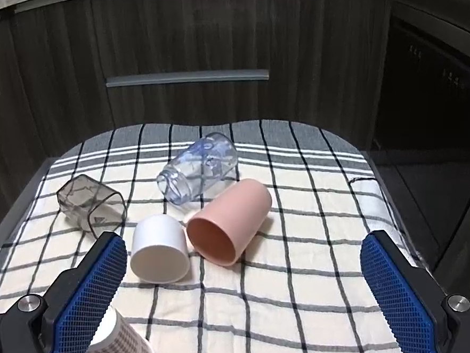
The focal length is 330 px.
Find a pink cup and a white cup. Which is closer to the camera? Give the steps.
Pink cup: pixel (233, 211), depth ≈ 38.6 cm
White cup: pixel (159, 249), depth ≈ 34.2 cm
Comparison: 34.2 < 38.6
Closer to the camera: white cup
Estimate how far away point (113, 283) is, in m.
0.098
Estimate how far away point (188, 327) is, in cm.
31.7
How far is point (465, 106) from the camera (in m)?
0.598
